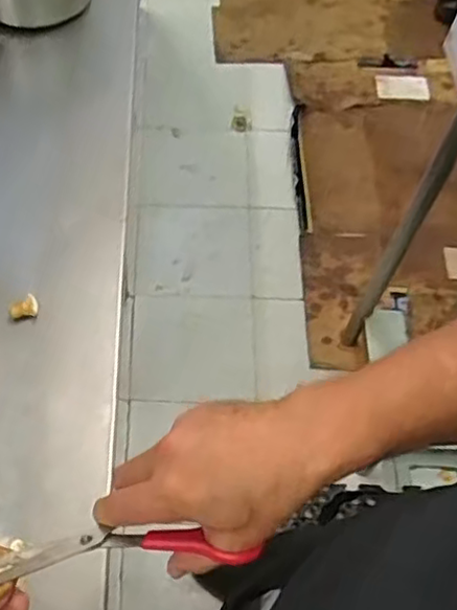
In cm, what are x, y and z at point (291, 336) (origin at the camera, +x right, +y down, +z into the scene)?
(15.5, 9.3, 179.1)

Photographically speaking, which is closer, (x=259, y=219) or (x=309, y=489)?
(x=309, y=489)

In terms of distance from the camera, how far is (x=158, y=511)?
1.267 feet

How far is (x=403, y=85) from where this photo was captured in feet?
7.480

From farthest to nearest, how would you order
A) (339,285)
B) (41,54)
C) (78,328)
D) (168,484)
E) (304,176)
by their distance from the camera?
(304,176), (339,285), (41,54), (78,328), (168,484)

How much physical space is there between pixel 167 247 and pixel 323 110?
69.3 cm

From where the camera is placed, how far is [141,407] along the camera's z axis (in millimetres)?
1589

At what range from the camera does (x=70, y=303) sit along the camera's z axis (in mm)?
687

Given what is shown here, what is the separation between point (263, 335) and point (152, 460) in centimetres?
137.7

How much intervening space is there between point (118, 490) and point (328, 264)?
1.537m

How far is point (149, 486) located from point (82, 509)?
207 millimetres

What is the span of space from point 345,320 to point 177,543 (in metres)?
1.423

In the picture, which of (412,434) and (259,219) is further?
(259,219)

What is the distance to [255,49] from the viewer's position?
93.59 inches

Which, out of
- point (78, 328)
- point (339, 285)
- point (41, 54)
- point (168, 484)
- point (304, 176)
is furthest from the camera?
point (304, 176)

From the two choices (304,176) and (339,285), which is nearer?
(339,285)

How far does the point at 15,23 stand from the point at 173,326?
900 mm

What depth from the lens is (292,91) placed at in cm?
219.4

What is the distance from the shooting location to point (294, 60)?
233.1 cm

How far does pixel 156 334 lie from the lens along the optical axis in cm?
169.4

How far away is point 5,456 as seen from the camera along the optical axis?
1.892 ft

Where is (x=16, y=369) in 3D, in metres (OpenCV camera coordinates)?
(-0.207, 0.063, 0.630)

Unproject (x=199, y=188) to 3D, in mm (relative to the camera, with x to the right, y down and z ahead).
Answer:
(-91, -301, 1935)
